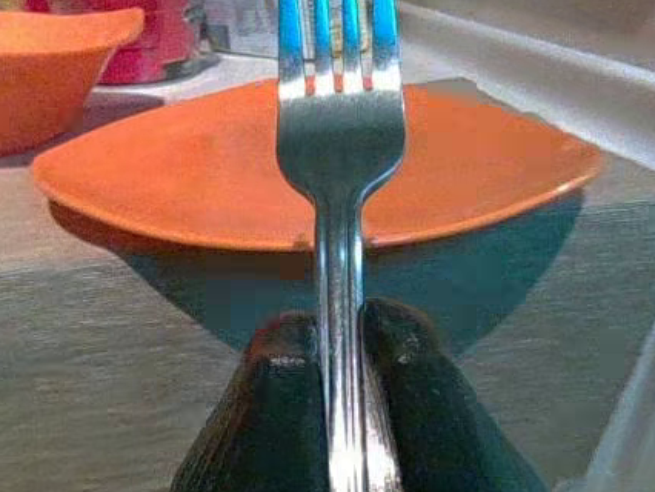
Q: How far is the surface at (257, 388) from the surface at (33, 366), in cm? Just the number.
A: 18.9
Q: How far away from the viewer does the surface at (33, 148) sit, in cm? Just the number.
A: 33.2
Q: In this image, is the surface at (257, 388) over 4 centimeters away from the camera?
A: Yes
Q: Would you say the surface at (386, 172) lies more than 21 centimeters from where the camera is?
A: No
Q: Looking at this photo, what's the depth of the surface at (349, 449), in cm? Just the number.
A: 7.5
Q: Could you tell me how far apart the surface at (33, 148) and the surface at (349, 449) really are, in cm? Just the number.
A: 31.4
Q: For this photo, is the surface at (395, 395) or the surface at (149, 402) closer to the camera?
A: surface at (395, 395)
